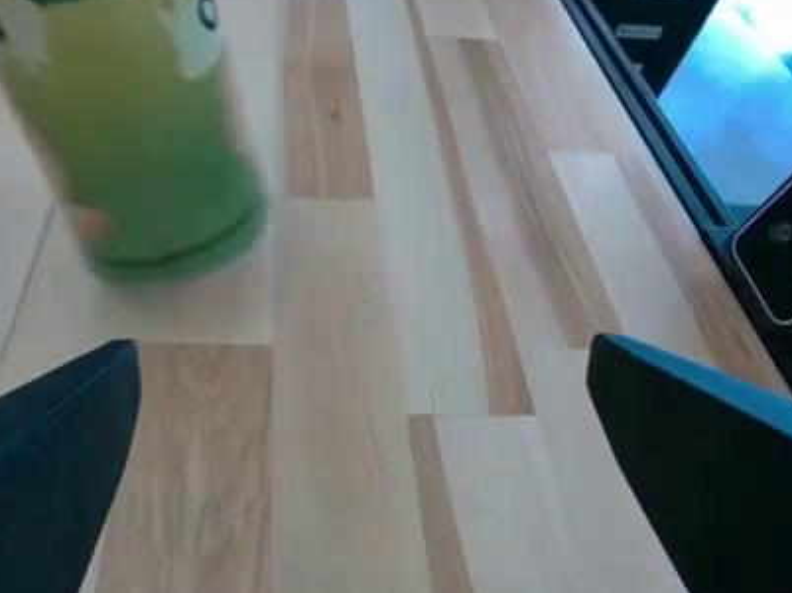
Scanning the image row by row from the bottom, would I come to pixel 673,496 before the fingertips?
Yes.
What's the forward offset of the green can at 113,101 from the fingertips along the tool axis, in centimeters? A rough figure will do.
The axial distance from the jaws to the green can at 113,101 is 8 centimeters.
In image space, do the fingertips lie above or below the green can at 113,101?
The fingertips appear below the green can at 113,101 in the shot.
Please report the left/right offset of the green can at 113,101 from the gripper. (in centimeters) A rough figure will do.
Relative to the jaws, the side-to-side position of the green can at 113,101 is 6 centimeters left.
